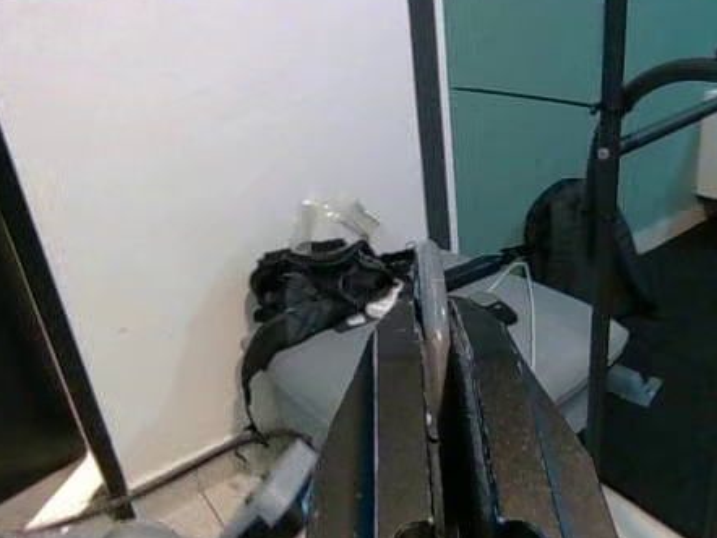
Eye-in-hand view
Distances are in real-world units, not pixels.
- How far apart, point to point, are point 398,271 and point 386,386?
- Approximately 127.0 cm.
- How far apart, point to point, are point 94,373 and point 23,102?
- Approximately 50.4 cm.
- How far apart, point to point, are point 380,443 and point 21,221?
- Approximately 116.7 cm.
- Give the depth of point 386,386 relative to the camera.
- Approximately 8.3 cm.
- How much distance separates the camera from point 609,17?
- Approximately 65.2 cm.
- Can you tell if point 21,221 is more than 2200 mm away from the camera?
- No.
